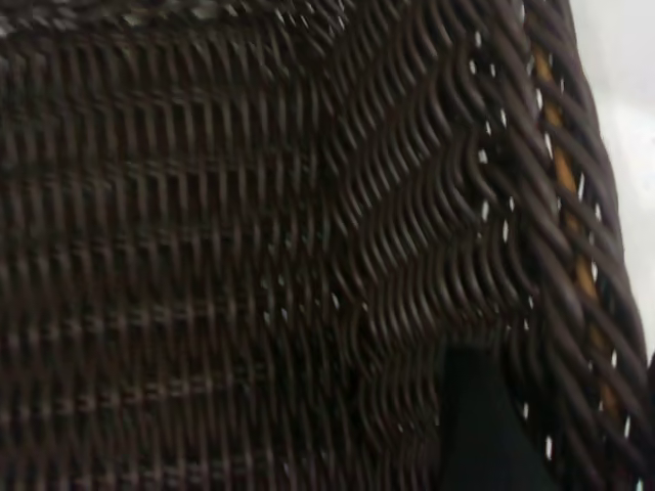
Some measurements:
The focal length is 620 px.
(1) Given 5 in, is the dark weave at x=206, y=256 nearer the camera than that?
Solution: No.
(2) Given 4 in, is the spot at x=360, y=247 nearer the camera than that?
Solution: No.
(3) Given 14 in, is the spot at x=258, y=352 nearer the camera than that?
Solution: Yes.
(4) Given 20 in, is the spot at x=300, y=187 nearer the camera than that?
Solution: Yes.
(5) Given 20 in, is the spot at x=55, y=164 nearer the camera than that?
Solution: Yes.
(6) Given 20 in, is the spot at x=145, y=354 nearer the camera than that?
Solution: Yes.
